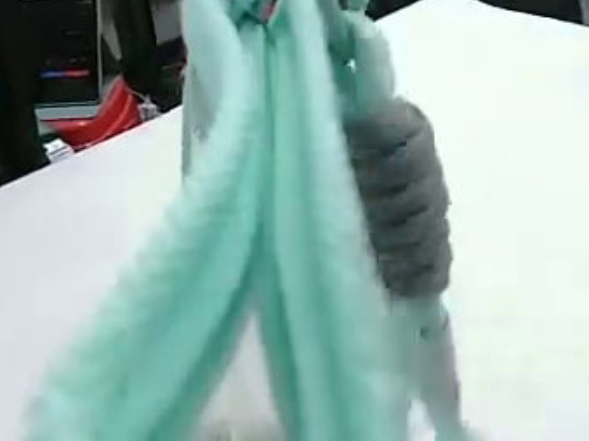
How far apart, point to point, are the point at (463, 242) and the point at (509, 316)?
A: 7 cm
B: 2 cm
C: 1 cm
D: 4 cm
A: 7 cm
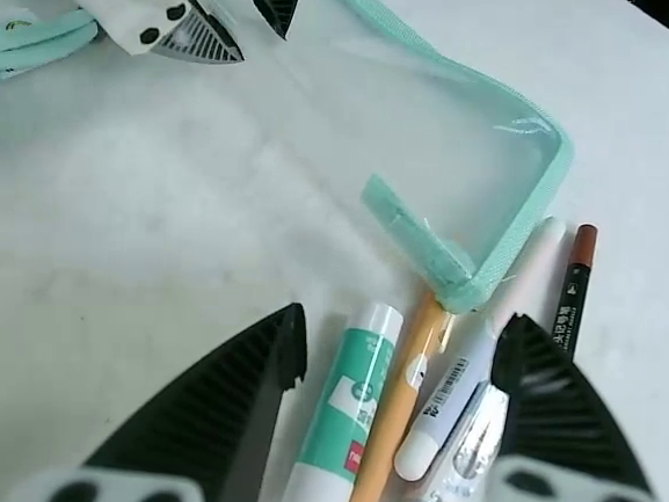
How far apart, point to point, are the point at (172, 470) and the glue stick at (355, 402)?
A: 7 cm
B: 10 cm
B: 10 cm
